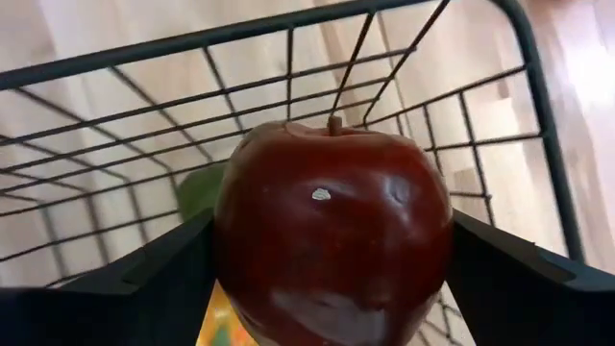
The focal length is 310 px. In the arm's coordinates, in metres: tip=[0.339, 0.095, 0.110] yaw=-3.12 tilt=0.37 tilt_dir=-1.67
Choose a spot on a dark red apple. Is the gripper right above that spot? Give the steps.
Dark red apple: pixel (331, 226)
Going straight down, the gripper lands at: (336, 223)
Offset right in the picture ≈ -0.006 m
Offset up in the picture ≈ 0.005 m
Picture right, in the arm's axes = (cos(yaw), sin(yaw)) = (cos(-3.12), sin(-3.12)) = (-1.000, -0.022)
Picture up, in the arm's axes = (-sin(yaw), cos(yaw)) = (0.022, -1.000)
Move = offset right × picture right + offset up × picture up = -0.006 × (-1.000, -0.022) + 0.005 × (0.022, -1.000) = (0.006, -0.005) m
Goal = tip + move = (0.339, 0.095) + (0.006, -0.005) = (0.345, 0.090) m
Distance to move = √(0.006² + (-0.005)²) = 0.008 m
Lined up (within 0.02 m)? 0.008 < 0.02, so yes
